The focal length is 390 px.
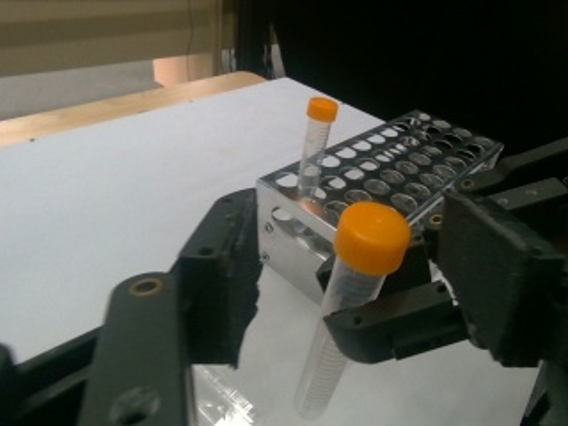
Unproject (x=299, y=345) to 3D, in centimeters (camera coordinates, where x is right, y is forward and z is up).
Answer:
(1.0, 25.5, -8.8)

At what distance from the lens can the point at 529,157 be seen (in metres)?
0.14

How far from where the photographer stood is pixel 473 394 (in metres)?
0.23

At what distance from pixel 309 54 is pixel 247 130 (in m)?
1.06

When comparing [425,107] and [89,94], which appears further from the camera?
[89,94]

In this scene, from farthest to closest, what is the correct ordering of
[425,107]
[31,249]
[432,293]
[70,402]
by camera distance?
[425,107] → [31,249] → [432,293] → [70,402]

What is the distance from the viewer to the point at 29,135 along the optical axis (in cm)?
45.8

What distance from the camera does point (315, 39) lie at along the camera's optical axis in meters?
1.37

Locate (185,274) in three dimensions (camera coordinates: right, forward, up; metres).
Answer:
(-0.019, 0.078, -0.012)

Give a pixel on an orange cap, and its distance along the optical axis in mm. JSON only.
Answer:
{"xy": [371, 240], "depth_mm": 103}

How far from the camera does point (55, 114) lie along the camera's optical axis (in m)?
0.51

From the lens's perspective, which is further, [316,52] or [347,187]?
[316,52]

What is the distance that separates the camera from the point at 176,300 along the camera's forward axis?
0.236ft

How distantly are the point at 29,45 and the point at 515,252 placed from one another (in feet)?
5.43

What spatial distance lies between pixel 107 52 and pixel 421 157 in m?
1.52

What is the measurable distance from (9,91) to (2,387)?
239.2 cm

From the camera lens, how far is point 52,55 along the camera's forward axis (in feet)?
4.58

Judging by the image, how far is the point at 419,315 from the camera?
110 mm
